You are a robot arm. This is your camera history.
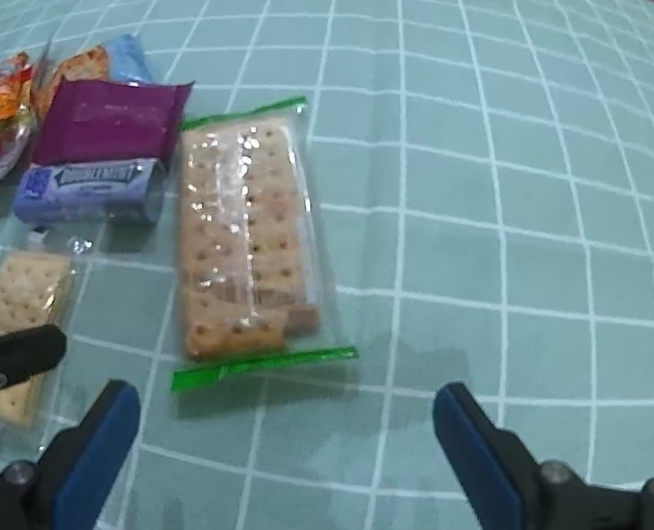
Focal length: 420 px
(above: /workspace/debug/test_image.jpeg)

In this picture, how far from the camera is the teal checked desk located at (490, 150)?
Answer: ~7 in.
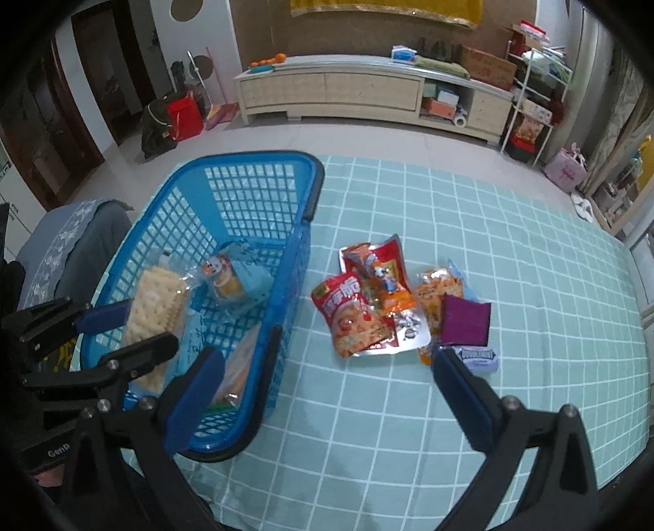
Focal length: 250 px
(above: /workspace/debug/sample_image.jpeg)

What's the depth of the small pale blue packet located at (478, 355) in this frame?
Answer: ~8 in.
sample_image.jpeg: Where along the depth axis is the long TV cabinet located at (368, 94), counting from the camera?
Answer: ~43 in.
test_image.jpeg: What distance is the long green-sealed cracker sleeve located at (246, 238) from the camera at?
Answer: ~6 in.
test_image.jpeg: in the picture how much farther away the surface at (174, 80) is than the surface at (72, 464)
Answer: ~6 in.
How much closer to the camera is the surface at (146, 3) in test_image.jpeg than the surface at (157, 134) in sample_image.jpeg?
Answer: 36 in.
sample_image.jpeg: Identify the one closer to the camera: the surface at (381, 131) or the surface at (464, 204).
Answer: The surface at (464, 204).
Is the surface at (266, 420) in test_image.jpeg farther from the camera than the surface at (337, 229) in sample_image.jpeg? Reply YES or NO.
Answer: NO.
